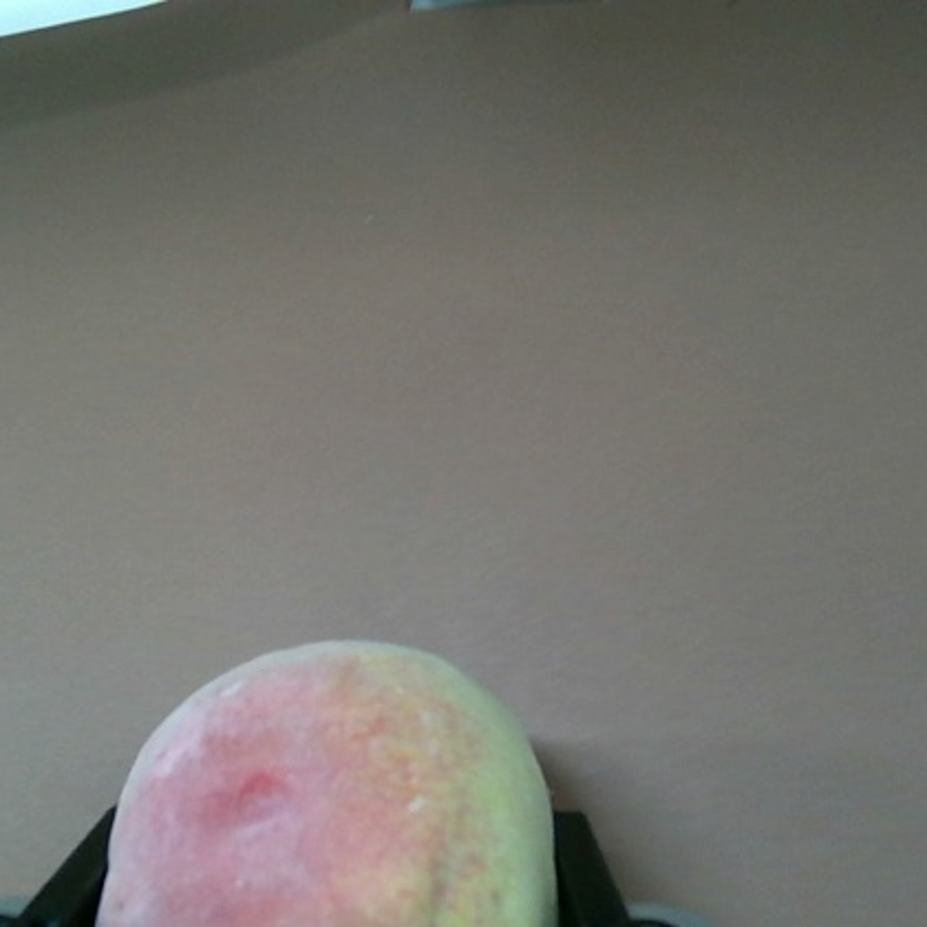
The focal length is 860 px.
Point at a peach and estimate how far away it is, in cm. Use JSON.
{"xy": [332, 877], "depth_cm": 11.2}
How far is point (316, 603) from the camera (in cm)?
22.4
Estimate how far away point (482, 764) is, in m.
0.126
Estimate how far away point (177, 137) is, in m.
0.317
